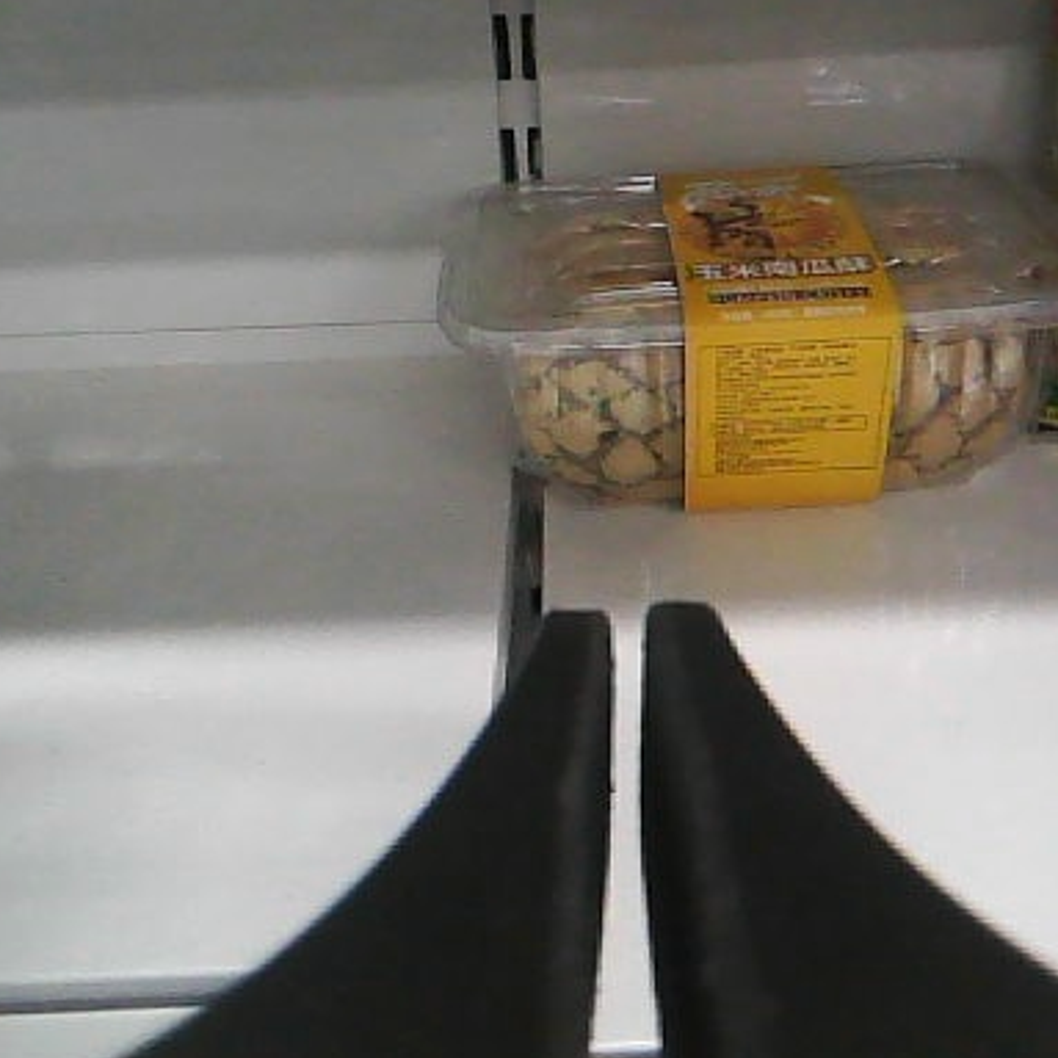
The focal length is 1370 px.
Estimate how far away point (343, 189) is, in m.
0.61
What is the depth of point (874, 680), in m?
0.42
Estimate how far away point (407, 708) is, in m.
0.43
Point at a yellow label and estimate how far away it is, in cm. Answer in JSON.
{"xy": [788, 294], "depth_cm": 46.7}
